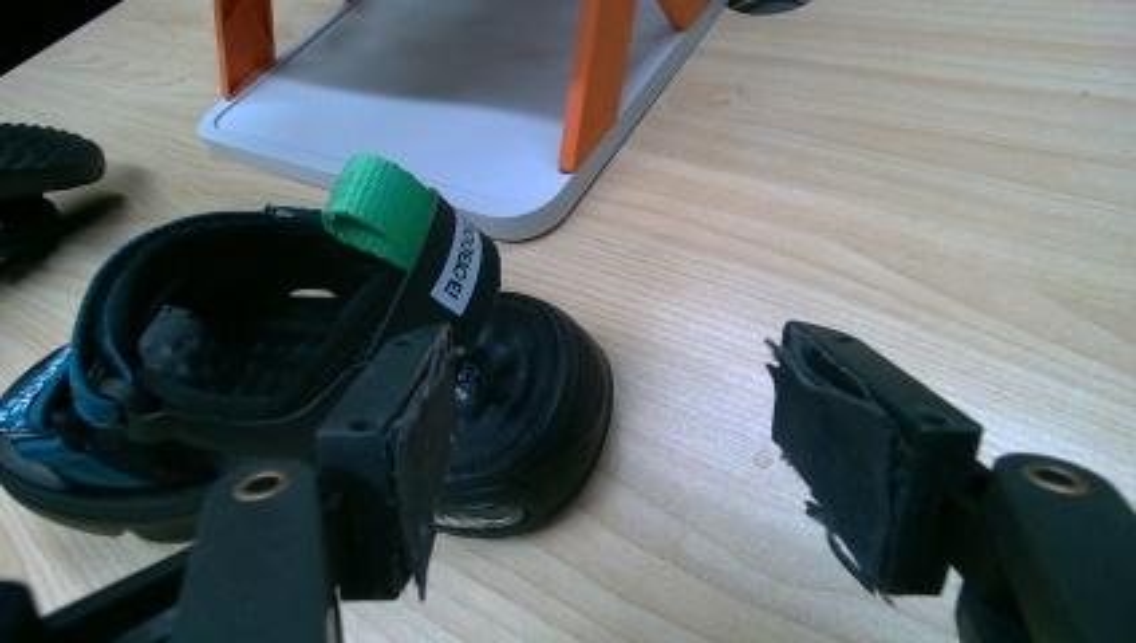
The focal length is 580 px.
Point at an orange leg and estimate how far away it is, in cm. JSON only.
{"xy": [247, 36], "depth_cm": 33.2}
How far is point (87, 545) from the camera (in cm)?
19.4
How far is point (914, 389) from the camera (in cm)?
7.6
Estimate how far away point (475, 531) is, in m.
0.161
